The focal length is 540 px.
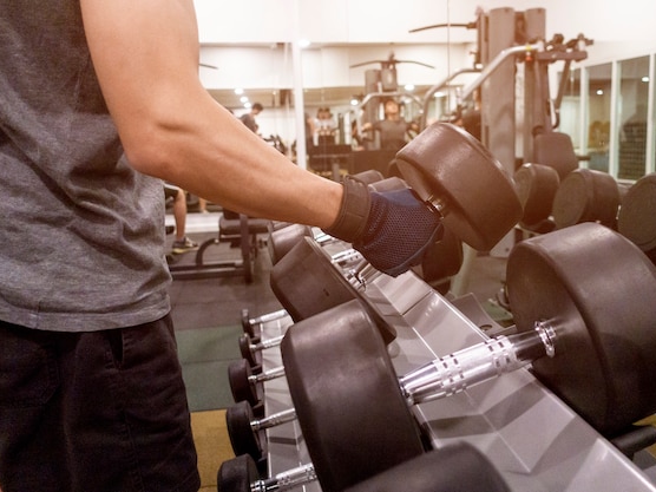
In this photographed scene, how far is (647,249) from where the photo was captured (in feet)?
5.71

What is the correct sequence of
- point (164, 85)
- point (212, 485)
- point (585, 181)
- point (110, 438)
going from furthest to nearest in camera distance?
point (585, 181), point (212, 485), point (110, 438), point (164, 85)

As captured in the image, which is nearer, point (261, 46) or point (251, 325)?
point (251, 325)

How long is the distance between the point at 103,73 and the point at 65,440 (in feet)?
1.54

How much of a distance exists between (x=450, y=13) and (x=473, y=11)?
0.26 m

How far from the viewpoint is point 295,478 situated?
3.32ft

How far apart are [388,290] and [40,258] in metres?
1.20

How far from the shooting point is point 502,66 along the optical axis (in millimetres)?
4065

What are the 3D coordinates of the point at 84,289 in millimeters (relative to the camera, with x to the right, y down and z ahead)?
(-310, 55, 689)

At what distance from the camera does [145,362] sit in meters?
0.73

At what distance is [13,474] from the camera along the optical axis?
0.70m

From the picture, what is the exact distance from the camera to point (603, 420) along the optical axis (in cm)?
78

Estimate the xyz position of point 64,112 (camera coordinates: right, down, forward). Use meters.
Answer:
(-0.32, -0.16, 0.66)

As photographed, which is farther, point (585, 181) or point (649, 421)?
point (585, 181)

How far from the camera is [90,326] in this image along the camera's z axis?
68cm

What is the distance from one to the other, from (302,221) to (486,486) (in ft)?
1.28

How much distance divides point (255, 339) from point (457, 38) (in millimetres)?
4940

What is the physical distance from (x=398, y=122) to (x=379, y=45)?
1.11 m

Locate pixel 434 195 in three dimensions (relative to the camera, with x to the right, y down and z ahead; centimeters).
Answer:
(19, -9, 96)

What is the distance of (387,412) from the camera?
0.62m

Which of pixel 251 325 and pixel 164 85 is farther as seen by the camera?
pixel 251 325

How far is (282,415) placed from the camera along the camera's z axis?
1342 mm

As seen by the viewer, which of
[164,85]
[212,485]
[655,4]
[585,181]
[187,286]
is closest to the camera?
[164,85]
